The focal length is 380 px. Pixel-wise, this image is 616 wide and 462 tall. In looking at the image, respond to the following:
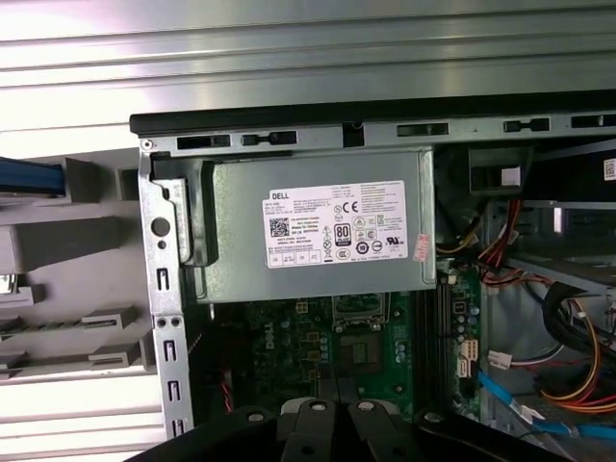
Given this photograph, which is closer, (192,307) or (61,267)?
(192,307)

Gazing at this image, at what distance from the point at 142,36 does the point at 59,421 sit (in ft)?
1.265

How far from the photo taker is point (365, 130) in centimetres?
19.3

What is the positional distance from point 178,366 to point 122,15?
1.055 feet

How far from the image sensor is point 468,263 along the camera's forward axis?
1.129 ft

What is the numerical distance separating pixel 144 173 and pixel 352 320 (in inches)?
9.04

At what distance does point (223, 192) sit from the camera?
0.668ft

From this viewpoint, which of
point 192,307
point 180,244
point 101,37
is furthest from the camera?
point 101,37

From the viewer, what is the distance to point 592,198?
0.236 metres

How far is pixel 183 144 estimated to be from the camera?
19.2cm

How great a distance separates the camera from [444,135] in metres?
0.195

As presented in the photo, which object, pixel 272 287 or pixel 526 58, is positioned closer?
pixel 272 287

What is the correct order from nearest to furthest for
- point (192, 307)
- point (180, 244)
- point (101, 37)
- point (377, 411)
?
point (377, 411), point (180, 244), point (192, 307), point (101, 37)

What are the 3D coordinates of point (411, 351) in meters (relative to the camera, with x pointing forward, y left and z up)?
(0.359, -0.098, -0.109)

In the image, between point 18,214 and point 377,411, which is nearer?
point 377,411

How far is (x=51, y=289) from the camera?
1.177ft

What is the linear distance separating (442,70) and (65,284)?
410 millimetres

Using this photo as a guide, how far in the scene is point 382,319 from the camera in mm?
353

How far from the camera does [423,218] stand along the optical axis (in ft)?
0.682

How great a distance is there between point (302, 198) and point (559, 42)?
0.328 meters

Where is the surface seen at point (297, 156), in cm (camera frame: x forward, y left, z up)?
(20.1, 0.5, 4.2)

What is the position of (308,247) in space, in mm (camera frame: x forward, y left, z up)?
(208, 0, -6)

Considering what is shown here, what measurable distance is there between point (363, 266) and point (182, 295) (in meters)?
0.097
